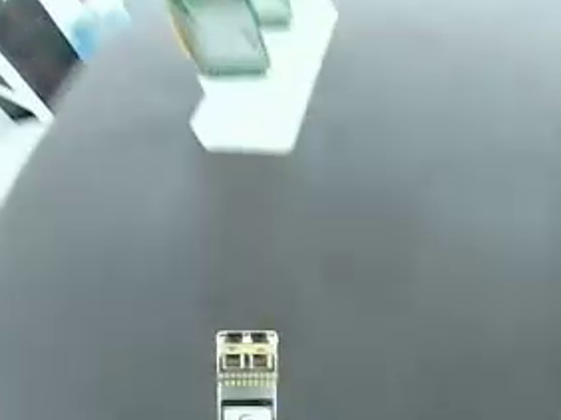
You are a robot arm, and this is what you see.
From the camera, how far is pixel 154,14?
=> 53.9 cm.
Determine the additional camera distance of pixel 265,221 over pixel 321,315.
=> 4.8 cm.
Camera-to-stand seen at 247,116 range?
=> 34.9 cm.
